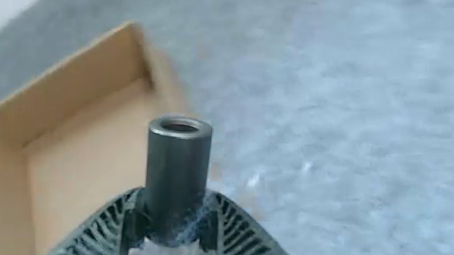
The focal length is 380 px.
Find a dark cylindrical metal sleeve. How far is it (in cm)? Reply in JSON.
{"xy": [179, 139], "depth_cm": 10.3}
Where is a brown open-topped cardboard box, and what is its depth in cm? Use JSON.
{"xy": [61, 148], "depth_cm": 30.7}
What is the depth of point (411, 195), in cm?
19.4
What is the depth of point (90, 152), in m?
0.29
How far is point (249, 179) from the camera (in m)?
0.23
